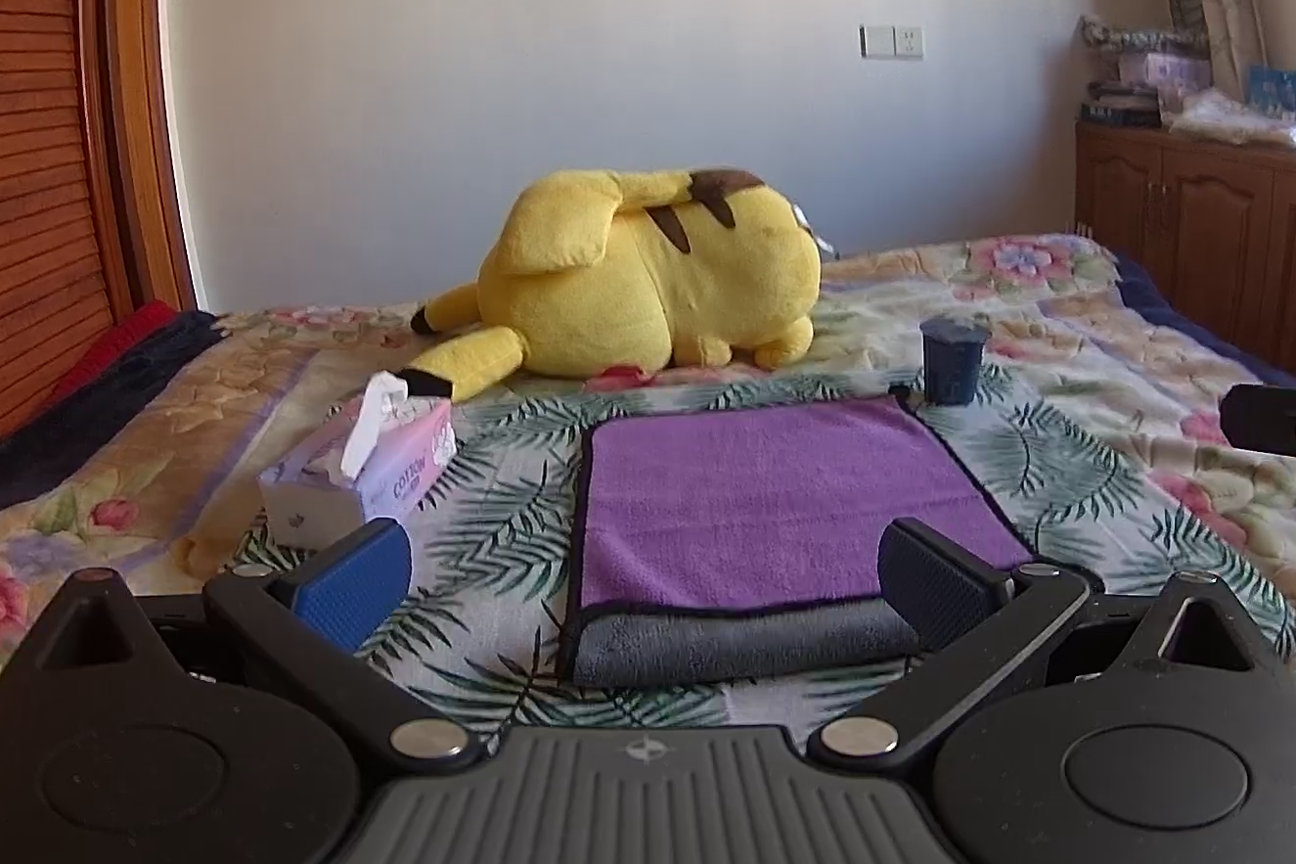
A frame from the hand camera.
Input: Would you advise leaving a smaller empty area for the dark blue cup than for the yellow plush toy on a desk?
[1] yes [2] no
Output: 1
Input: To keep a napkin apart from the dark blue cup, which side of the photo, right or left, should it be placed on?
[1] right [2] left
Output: 2
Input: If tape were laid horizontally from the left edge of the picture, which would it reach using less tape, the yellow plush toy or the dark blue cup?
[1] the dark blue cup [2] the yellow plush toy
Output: 2
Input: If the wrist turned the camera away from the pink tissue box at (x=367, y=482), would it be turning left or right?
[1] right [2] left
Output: 1
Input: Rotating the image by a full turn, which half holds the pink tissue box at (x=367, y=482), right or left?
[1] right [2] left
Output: 2
